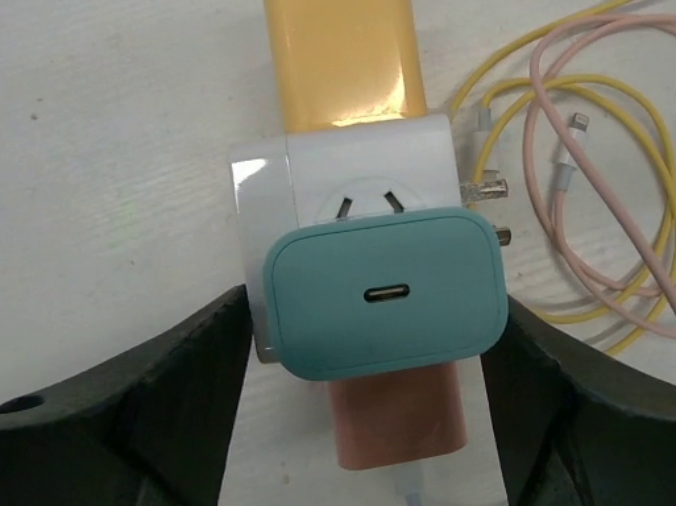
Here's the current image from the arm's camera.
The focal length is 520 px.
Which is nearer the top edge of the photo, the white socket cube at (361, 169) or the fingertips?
The white socket cube at (361, 169) is closer to the top edge than the fingertips.
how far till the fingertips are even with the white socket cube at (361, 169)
Around 1.4 cm forward.
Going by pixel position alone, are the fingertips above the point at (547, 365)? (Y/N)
Y.
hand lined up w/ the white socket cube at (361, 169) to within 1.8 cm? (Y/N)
N
